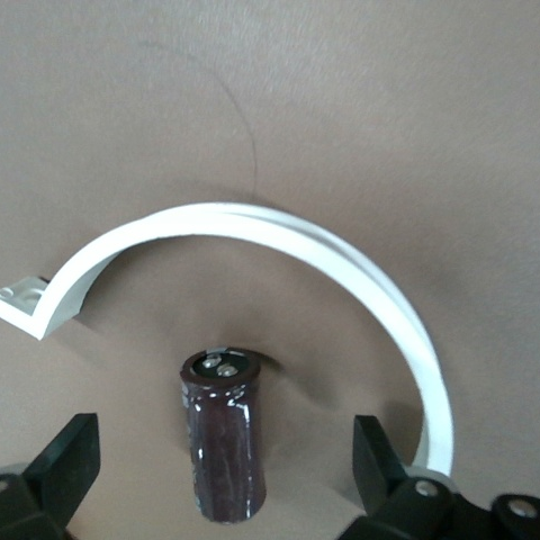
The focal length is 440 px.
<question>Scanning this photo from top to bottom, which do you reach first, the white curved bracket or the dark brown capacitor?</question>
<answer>The white curved bracket.</answer>
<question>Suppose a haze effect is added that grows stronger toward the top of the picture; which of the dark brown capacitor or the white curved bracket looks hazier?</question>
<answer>The white curved bracket.</answer>
